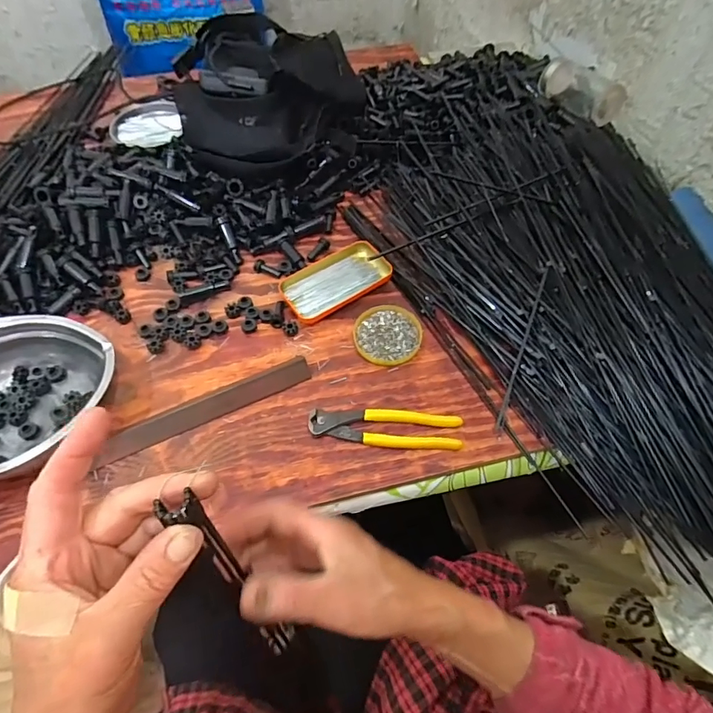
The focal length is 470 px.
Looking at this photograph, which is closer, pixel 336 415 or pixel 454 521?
pixel 336 415

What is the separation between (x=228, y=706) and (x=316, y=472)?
274mm

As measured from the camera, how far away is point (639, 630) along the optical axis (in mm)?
665

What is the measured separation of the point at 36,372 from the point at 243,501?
303 mm

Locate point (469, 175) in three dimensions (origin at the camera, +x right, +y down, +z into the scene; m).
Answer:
(0.161, -0.259, 0.667)

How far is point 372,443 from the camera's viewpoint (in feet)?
1.648

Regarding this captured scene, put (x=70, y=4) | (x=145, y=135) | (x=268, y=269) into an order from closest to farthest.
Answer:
(x=268, y=269) < (x=145, y=135) < (x=70, y=4)

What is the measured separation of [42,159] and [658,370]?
98.0 cm

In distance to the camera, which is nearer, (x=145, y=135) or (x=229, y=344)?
(x=229, y=344)

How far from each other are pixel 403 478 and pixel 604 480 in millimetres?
210

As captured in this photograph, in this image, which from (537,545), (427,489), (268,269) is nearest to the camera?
(427,489)

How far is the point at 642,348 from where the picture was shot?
21.16 inches

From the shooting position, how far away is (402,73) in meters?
0.893

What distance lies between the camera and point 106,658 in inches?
8.05

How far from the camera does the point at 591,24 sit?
0.807 meters

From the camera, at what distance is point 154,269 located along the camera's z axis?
65.5 cm

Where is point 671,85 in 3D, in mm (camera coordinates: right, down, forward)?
(458, -394, 678)

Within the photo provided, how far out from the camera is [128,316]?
0.605 metres

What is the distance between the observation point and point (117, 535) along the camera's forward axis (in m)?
0.251

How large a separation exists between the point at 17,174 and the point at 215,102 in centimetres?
36.0

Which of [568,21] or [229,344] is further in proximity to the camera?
[568,21]

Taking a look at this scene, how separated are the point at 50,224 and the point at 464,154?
1.960ft

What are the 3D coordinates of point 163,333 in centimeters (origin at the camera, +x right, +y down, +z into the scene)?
(-24.1, -2.9, 58.1)
